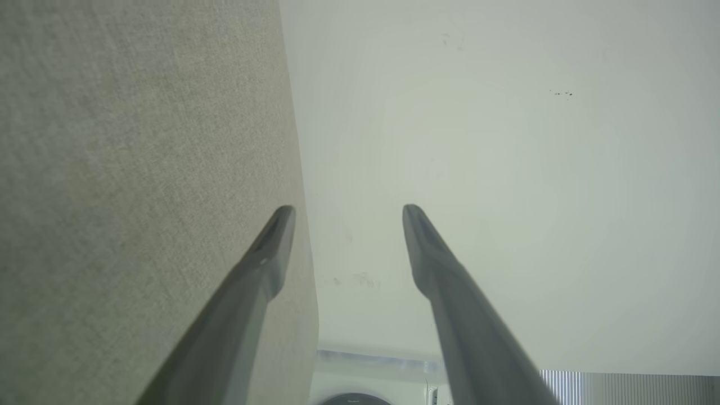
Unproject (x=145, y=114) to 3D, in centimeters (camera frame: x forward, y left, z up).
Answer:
(13.5, 10.8, 4.0)

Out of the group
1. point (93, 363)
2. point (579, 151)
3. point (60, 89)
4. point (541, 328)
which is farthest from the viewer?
point (541, 328)

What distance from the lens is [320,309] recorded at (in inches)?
41.65

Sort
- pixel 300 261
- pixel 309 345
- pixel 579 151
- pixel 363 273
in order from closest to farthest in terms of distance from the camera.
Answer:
pixel 300 261, pixel 309 345, pixel 579 151, pixel 363 273

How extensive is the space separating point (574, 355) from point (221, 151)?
145.0cm

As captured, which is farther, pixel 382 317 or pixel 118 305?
pixel 382 317

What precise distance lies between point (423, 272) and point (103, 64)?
15.5 centimetres

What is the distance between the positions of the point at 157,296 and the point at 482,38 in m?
0.624

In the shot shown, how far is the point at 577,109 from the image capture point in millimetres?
583

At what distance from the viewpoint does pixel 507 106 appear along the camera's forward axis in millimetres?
588

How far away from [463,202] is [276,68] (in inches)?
23.41

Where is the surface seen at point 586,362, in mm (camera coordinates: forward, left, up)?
(1029, -906, -669)

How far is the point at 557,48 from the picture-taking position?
51.9cm

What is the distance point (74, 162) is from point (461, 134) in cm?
64.4

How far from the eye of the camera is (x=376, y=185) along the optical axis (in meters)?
0.720

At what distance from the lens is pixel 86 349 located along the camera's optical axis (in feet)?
0.377

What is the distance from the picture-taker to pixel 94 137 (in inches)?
4.39

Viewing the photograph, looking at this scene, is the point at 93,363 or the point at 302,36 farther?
the point at 302,36

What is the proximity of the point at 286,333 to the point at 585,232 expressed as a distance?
2.826 ft

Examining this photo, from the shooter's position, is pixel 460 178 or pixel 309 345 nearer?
pixel 309 345

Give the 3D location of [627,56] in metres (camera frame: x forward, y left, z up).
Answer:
(0.516, -0.540, 0.276)

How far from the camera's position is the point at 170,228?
156 mm

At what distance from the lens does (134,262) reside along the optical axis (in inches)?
5.35
